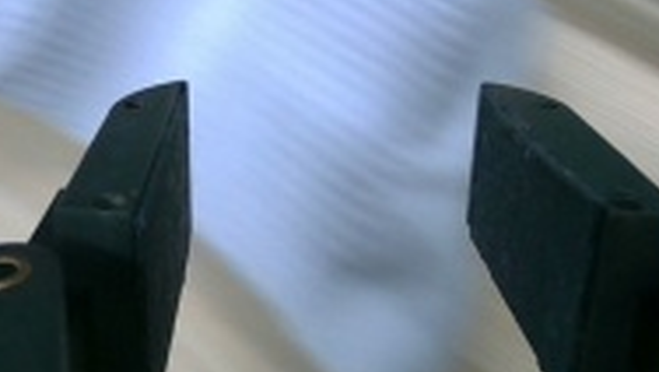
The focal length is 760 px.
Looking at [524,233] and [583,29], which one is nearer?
[524,233]

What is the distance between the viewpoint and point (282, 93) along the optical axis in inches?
6.88

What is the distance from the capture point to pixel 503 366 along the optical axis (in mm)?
167

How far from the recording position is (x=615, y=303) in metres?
0.07

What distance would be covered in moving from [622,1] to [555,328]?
0.394 feet

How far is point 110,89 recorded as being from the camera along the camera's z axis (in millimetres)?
188

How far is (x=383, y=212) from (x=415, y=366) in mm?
33

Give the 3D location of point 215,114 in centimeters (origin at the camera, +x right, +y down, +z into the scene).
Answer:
(-2.7, -1.7, 18.0)

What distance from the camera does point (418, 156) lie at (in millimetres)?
159

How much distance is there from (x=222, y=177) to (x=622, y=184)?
11.6 centimetres

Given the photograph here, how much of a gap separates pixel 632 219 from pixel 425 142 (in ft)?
0.29

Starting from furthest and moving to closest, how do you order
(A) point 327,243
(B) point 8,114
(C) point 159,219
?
(B) point 8,114
(A) point 327,243
(C) point 159,219

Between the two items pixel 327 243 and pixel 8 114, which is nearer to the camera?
pixel 327 243

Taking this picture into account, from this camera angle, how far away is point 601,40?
175 millimetres

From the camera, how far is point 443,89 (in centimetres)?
15.1

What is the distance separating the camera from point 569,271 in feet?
0.25

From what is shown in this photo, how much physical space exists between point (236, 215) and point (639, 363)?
11.4cm

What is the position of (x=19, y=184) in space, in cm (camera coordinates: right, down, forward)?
(-7.8, 0.0, 18.8)

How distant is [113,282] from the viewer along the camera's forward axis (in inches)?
2.92

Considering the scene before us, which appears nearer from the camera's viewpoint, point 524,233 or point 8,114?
point 524,233

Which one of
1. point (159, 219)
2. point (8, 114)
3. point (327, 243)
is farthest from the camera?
point (8, 114)

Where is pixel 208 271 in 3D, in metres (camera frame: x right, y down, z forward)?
(-0.028, 0.020, 0.178)
